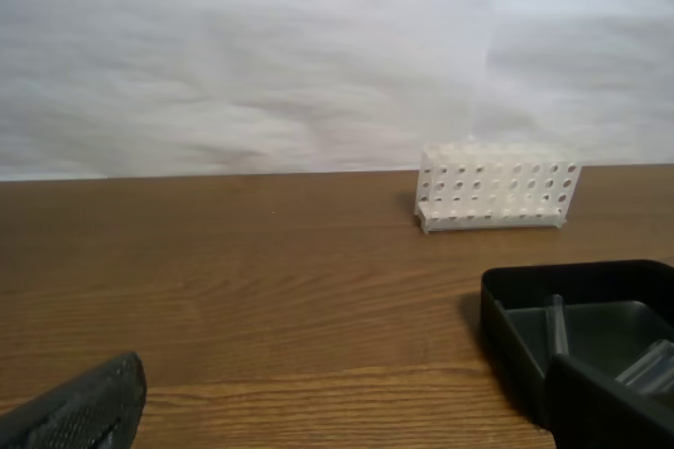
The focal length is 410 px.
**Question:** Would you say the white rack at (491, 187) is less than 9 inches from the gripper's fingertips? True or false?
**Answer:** False.

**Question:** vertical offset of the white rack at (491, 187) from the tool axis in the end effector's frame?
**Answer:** 3.5 inches down.

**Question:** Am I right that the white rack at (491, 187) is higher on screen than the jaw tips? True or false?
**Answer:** True.

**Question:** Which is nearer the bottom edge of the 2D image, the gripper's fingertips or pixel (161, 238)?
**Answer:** The gripper's fingertips.

